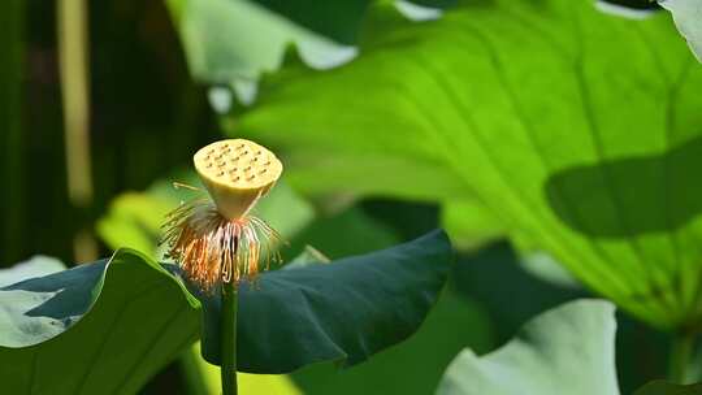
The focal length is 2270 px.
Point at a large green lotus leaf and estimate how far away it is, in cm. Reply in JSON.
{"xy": [333, 307], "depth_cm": 114.0}
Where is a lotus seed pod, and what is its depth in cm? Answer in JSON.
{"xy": [237, 174], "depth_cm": 102.5}
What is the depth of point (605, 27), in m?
1.47
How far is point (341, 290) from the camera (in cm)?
115.4
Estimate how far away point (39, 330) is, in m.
1.04
